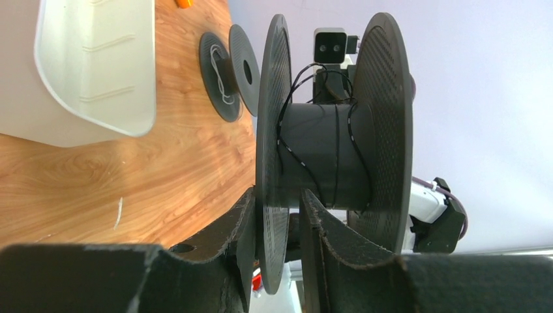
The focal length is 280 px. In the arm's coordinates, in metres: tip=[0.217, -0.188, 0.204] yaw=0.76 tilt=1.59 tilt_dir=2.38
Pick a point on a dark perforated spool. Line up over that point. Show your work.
Dark perforated spool: pixel (383, 88)
Going straight down, the gripper lands at: (279, 192)
Gap right in the picture: about -0.015 m (as if seen from straight overhead; perspective puts the point's pixel right of the landing spot)
Gap up in the picture: about 0.047 m
Picture right, in the arm's axes = (cos(yaw), sin(yaw)) = (cos(0.76), sin(0.76)) = (0.725, 0.689)
Picture up, in the arm's axes = (-sin(yaw), cos(yaw)) = (-0.689, 0.725)
Move = gap right * picture right + gap up * picture up = -0.015 * (0.725, 0.689) + 0.047 * (-0.689, 0.725) = (-0.043, 0.024) m
New position = tip + move = (0.217, -0.188) + (-0.043, 0.024) = (0.174, -0.164) m
Length of the move = sqrt((-0.043)^2 + 0.024^2) = 0.049 m
Lined up before moving (within 0.02 m)? 0.049 >= 0.02, so no
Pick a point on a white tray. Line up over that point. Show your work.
White tray: pixel (77, 51)
Going straight down, the gripper lands at: (279, 192)
Gap right in the picture: about -0.050 m
Gap up in the picture: about 0.173 m
Picture right, in the arm's axes = (cos(yaw), sin(yaw)) = (cos(0.76), sin(0.76)) = (0.725, 0.689)
Picture up, in the arm's axes = (-sin(yaw), cos(yaw)) = (-0.689, 0.725)
Move = gap right * picture right + gap up * picture up = -0.050 * (0.725, 0.689) + 0.173 * (-0.689, 0.725) = (-0.155, 0.091) m
New position = tip + move = (0.217, -0.188) + (-0.155, 0.091) = (0.062, -0.097) m
Length of the move = sqrt((-0.155)^2 + 0.091^2) = 0.180 m
Lined up before moving (within 0.02 m)? 0.180 >= 0.02, so no
